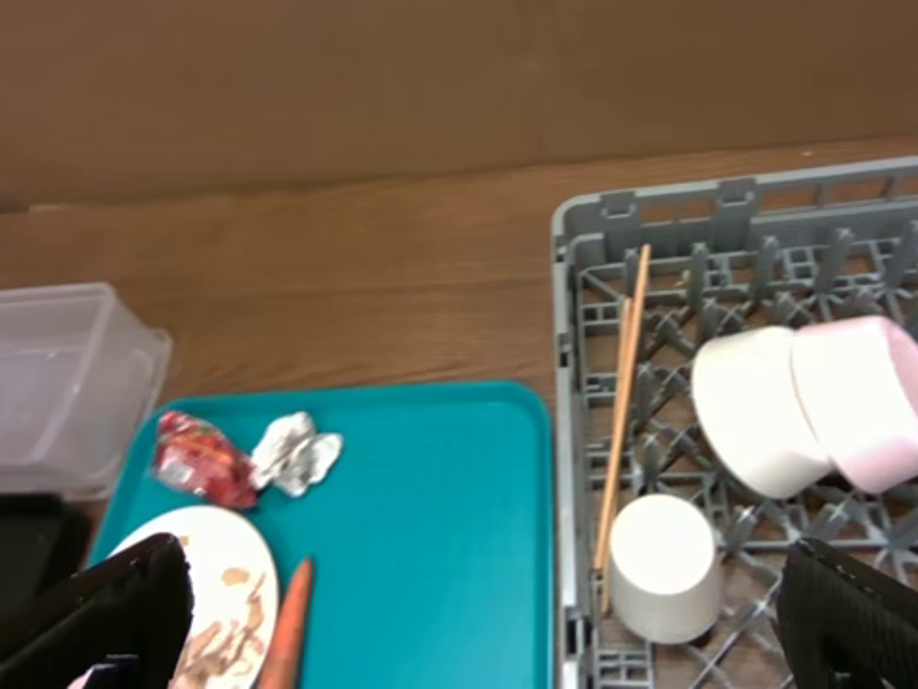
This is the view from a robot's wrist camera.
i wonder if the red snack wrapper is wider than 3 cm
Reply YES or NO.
YES
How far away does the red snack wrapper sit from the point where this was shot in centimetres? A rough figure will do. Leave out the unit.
57
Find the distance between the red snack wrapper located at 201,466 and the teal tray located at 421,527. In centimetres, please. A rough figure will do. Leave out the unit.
22
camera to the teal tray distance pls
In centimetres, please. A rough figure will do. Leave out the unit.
51
